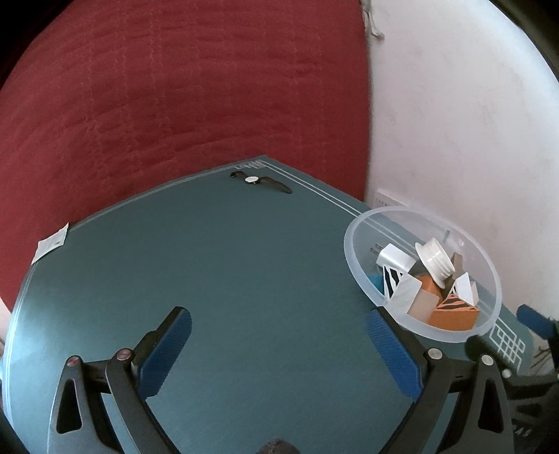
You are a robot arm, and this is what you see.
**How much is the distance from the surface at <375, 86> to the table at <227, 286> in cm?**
around 95.3 centimeters

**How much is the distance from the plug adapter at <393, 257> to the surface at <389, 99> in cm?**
around 79.7 centimeters

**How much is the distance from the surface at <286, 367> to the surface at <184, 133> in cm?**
around 56.4 centimeters

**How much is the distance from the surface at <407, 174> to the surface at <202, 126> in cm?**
around 76.5 centimeters

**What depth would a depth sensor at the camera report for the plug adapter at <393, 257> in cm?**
around 22.4 centimeters

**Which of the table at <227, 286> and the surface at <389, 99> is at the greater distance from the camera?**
the surface at <389, 99>

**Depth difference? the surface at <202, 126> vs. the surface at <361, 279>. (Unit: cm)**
around 29.5 centimeters

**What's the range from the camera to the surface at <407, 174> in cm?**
around 73.5 centimeters

